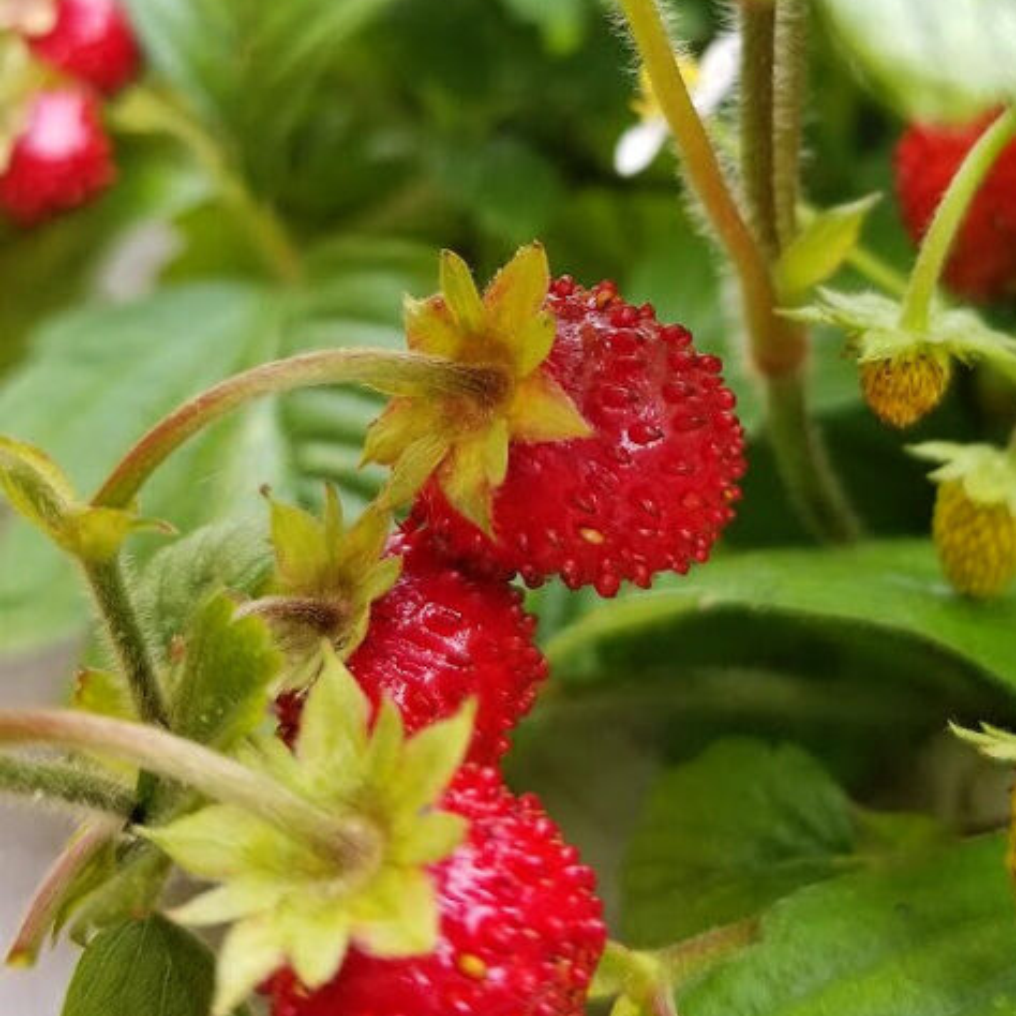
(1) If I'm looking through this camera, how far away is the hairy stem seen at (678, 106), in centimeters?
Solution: Roughly 14.3cm
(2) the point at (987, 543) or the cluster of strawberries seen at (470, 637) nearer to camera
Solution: The cluster of strawberries seen at (470, 637)
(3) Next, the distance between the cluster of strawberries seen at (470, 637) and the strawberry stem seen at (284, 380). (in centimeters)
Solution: Roughly 1.5cm
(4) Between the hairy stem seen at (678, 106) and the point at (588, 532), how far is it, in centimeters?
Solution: Roughly 2.2cm
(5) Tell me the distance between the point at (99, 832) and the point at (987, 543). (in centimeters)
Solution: Roughly 5.0cm
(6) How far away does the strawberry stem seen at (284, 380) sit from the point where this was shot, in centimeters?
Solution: Roughly 13.0cm
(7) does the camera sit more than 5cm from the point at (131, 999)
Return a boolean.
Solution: True
